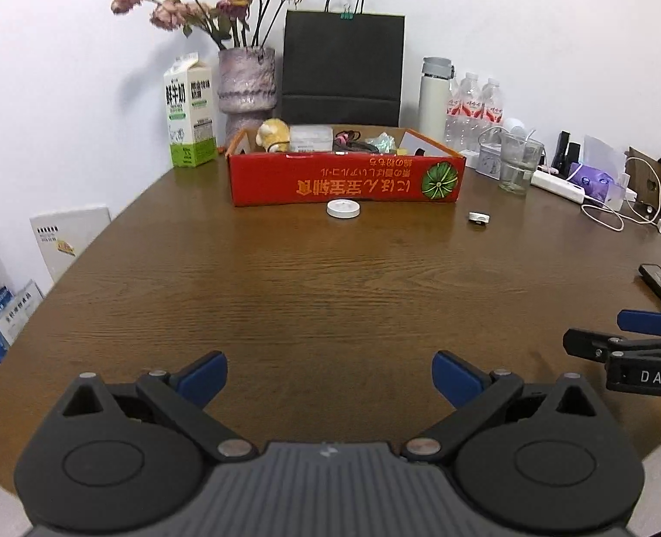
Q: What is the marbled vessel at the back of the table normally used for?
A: Holding flowers
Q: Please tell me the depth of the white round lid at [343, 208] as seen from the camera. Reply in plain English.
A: The white round lid at [343, 208] sits about 38.8 centimeters away.
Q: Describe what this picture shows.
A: A gripper is held over a brown wooden table with a red cardboard box, a vase of flowers, a green-and-white carton, bottles and assorted small items near a white wall.
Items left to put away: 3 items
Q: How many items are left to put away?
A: 3 items
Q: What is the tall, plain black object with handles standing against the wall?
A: It is a black paper bag.
